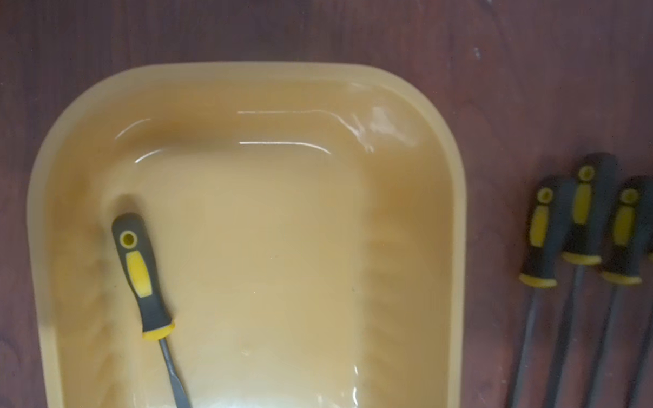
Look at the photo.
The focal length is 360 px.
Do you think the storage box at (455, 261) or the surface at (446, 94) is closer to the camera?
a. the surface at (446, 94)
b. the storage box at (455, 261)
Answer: b
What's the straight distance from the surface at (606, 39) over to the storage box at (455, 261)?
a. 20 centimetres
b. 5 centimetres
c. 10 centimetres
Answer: a
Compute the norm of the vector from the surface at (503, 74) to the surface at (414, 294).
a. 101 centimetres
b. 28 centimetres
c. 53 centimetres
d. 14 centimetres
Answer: d
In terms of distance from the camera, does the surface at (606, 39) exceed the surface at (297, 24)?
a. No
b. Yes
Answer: b
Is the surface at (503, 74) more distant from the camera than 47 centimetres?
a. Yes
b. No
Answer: b
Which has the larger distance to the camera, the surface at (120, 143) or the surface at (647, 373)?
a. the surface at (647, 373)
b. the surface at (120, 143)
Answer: a
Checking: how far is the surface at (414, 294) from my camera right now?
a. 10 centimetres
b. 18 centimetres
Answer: b
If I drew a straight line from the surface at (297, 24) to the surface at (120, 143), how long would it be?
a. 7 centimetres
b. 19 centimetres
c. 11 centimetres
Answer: c
